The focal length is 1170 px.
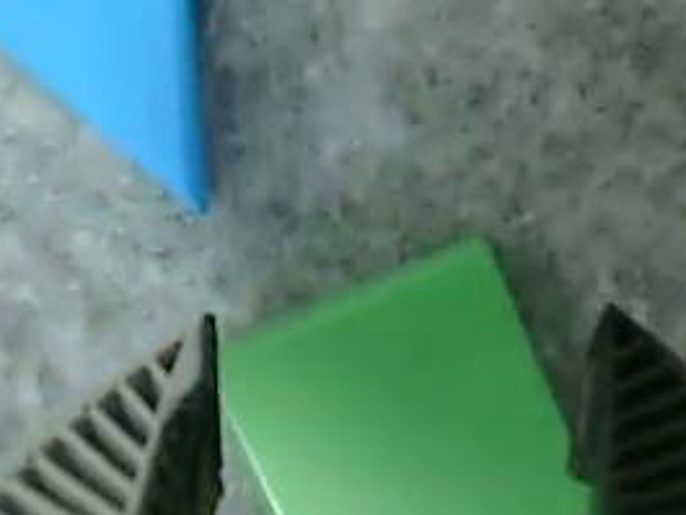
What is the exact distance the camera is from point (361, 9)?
0.393 feet

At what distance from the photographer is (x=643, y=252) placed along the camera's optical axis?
12.7 cm

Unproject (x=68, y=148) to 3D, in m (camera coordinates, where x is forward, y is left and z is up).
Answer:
(0.128, 0.030, 0.012)

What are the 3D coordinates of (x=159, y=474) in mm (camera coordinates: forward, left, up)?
(102, 16, -19)

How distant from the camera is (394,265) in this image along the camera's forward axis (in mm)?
130

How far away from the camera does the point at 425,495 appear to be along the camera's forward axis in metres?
0.128

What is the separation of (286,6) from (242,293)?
3.2 centimetres

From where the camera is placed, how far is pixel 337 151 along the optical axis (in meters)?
0.126

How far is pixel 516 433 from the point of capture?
12.6 cm

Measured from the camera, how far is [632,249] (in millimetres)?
127

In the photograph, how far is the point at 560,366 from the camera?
0.132m

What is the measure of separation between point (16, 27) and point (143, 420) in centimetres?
4.1

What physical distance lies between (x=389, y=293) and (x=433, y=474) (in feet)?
0.070

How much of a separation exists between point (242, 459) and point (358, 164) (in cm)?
3.7

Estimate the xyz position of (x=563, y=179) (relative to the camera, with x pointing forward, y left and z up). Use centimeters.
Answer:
(12.5, -2.3, 0.8)

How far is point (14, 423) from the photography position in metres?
0.136

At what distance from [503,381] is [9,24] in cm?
6.2
